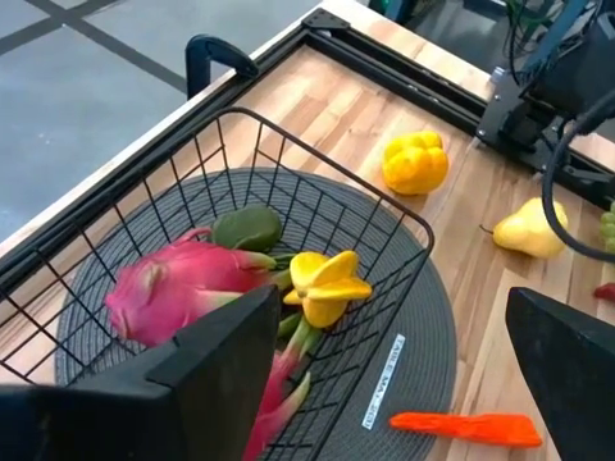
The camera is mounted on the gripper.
What distance is the yellow fruit at (417, 164) from the camera at, in millimetres? A rough figure will do. Just the number. -> 493
need width of the yellow fruit at (417, 164)
In millimetres, please. A rough figure will do. Just the number. -> 82
